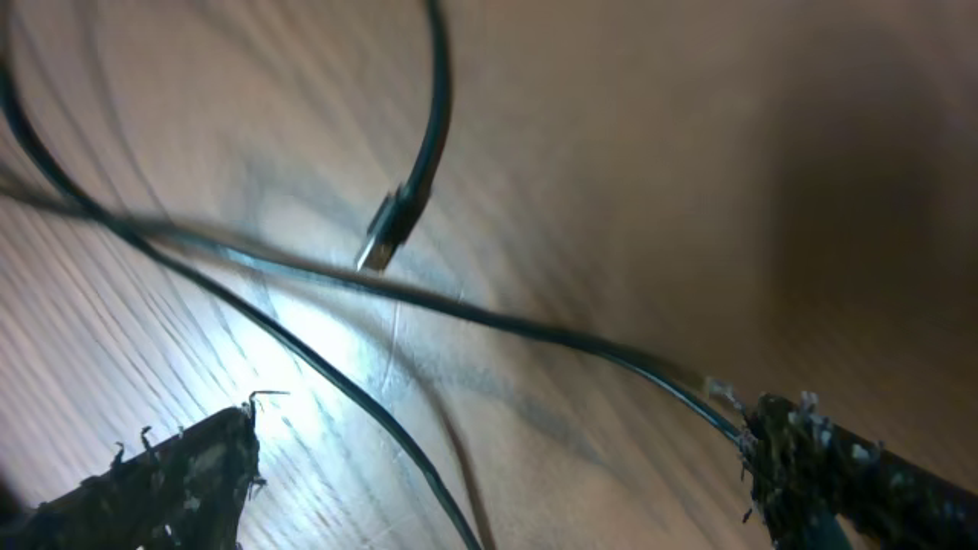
* **sideways offset of the small plug @ (402, 207) from fingertips (centimetres; positive means right):** -3.2
* **the small plug @ (402, 207) distance along gripper axis (centimetres):** 11.3
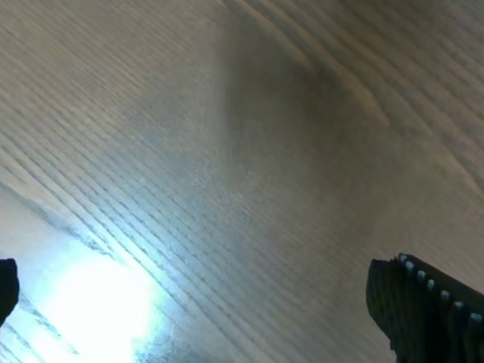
* **sideways offset of the pale glare @ (95, 305) from fingertips (centimetres; use signs: + is right):** -6.6
* **the pale glare @ (95, 305) distance along gripper axis (centimetres):** 12.9
